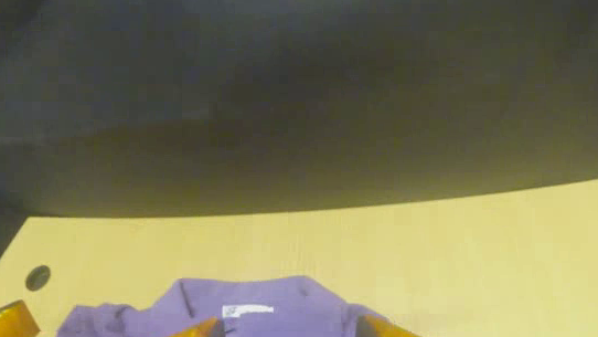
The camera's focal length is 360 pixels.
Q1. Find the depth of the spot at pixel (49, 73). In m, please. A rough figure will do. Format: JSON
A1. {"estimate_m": 0.33}

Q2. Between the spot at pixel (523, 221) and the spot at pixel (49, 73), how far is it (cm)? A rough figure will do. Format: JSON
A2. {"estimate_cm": 62}

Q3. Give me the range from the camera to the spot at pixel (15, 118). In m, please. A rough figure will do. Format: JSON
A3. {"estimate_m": 0.38}

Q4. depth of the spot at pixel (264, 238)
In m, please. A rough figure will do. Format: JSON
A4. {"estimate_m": 0.43}

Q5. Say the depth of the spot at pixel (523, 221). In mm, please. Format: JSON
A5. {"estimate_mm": 373}

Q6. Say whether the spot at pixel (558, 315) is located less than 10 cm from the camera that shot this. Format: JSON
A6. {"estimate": false}

